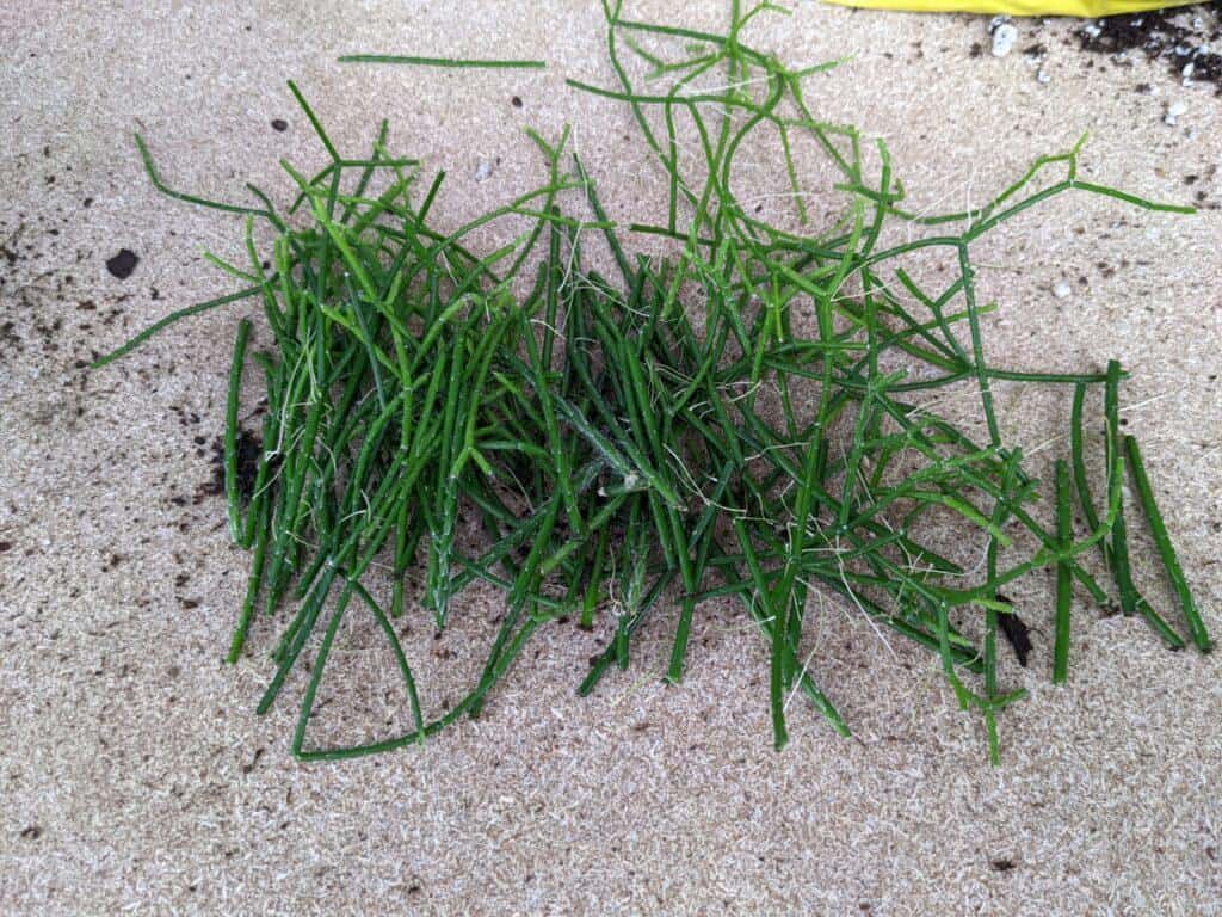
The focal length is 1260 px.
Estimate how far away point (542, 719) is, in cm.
53.9
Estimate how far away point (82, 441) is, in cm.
57.3
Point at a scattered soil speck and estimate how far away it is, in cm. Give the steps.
Position in the image: (1016, 633)
Edge pixels: (999, 595), (1025, 666)
Size in the image = sqrt((1025 - 999)^2 + (666 - 595)^2) = 76 px
Physical size: about 3.3 cm
Depth = focal length * physical size / size in the image = 1260 * 3.3 / 76 = 54.7 cm
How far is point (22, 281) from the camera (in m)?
0.592
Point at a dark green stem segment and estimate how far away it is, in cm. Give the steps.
Position in the image: (1062, 573)
Edge pixels: (1060, 683), (1062, 459)
Size in the image = sqrt((1062 - 1060)^2 + (683 - 459)^2) = 224 px
Physical size: about 9.6 cm
Depth = focal length * physical size / size in the image = 1260 * 9.6 / 224 = 54.0 cm
